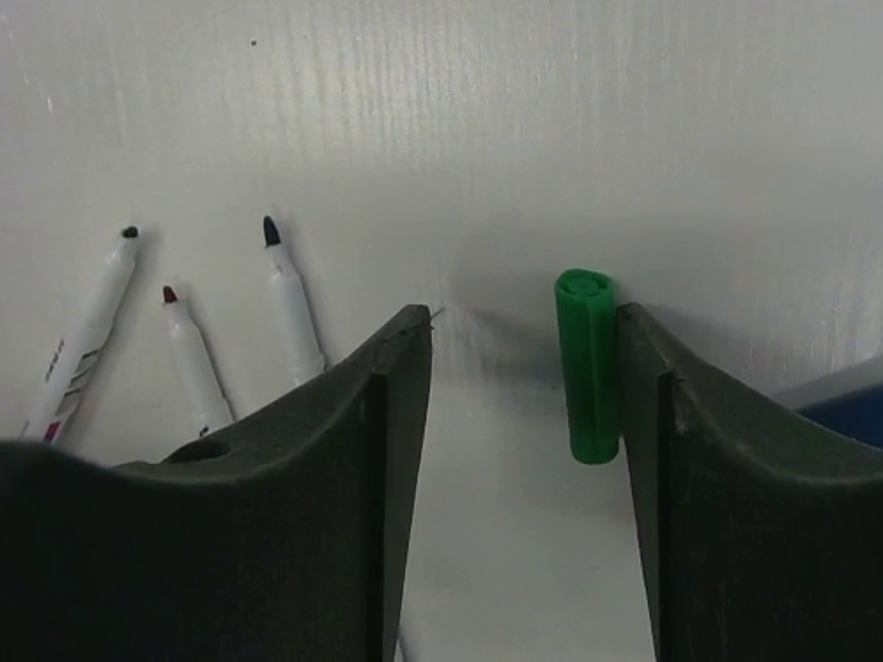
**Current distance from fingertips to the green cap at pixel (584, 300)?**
approx. 16 mm

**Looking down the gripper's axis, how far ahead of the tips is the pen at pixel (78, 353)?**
approx. 15 mm

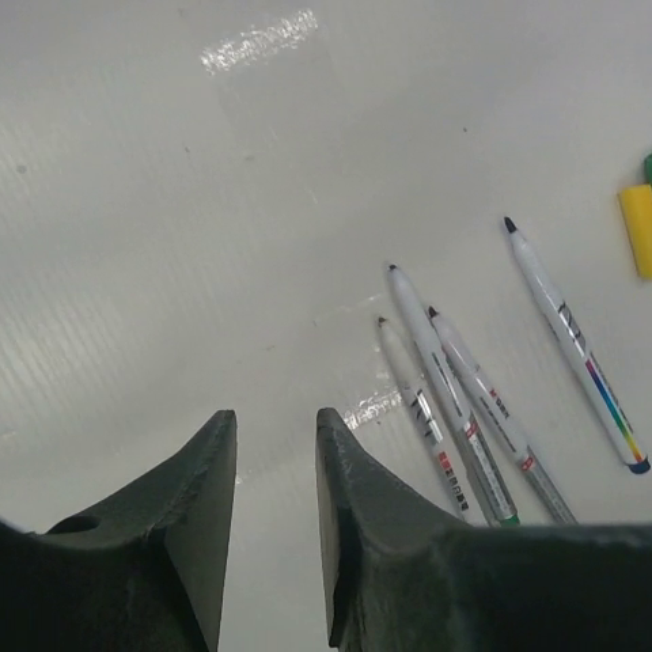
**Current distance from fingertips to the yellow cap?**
approx. 184 mm

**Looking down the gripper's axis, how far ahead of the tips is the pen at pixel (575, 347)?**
approx. 65 mm

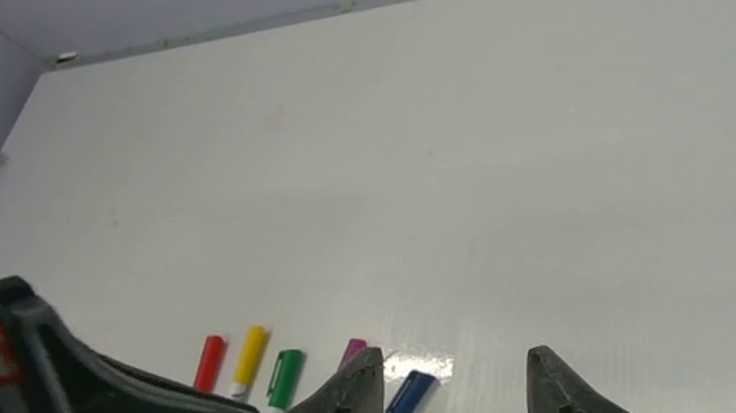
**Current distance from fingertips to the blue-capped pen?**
approx. 227 mm

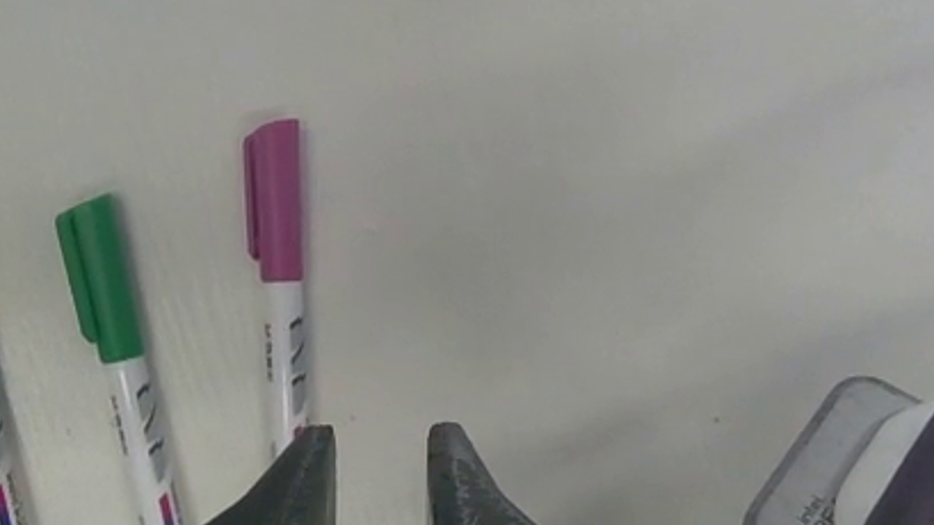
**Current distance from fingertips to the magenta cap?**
approx. 104 mm

